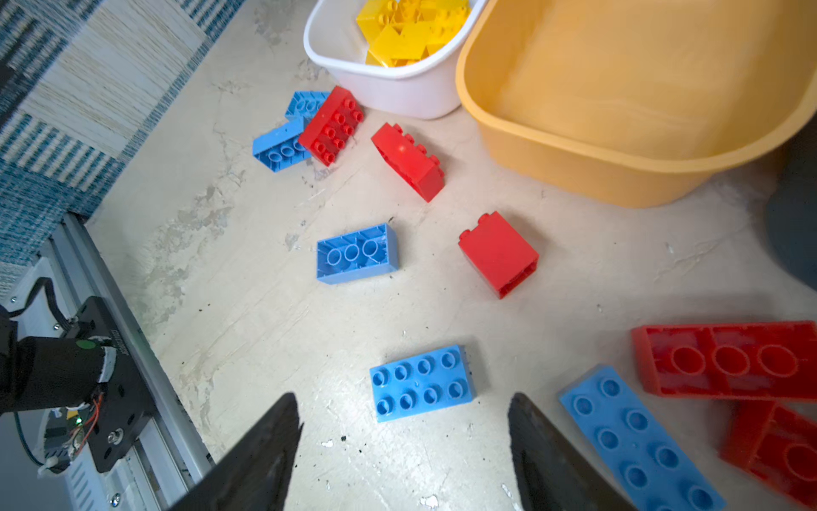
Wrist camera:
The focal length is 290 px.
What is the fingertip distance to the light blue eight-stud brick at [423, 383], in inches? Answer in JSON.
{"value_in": 3.7}

